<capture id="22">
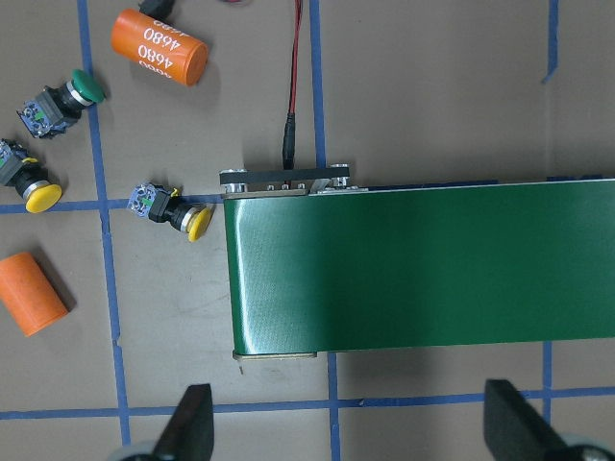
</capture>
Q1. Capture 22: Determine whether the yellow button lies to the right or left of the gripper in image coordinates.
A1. left

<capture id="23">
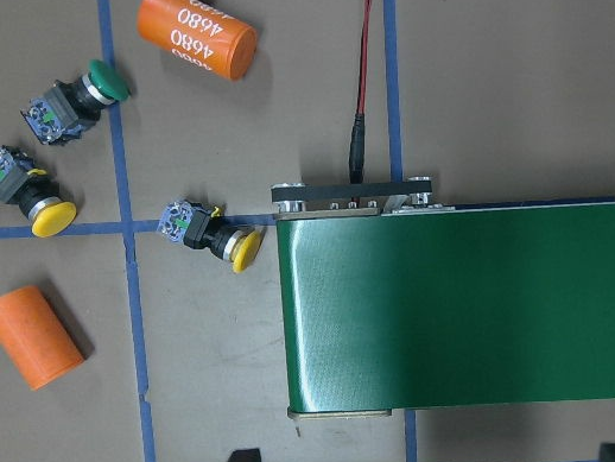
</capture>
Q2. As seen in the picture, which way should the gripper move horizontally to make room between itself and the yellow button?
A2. right

